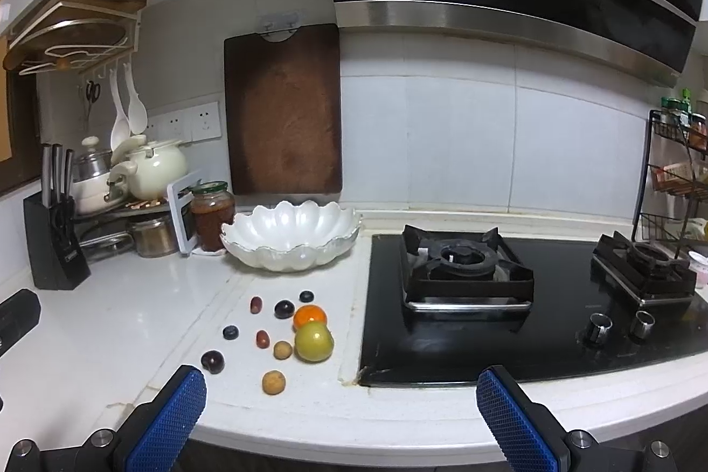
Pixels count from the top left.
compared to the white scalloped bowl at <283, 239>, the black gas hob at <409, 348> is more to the right in this shot.
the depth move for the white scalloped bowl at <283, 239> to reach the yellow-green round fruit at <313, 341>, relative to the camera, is closer
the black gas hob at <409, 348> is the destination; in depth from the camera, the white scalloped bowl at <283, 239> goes closer
